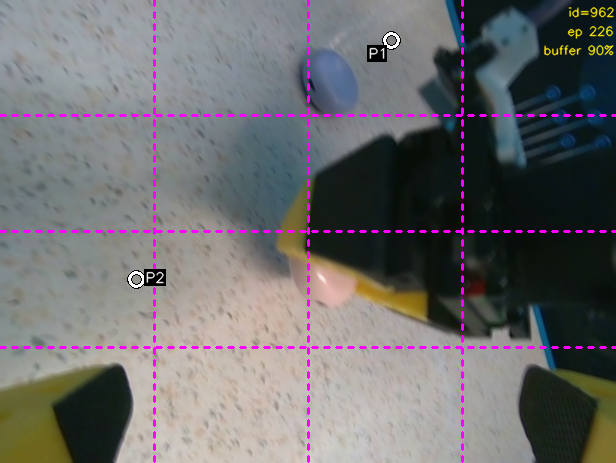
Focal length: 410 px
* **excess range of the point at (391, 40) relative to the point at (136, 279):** 25.4cm
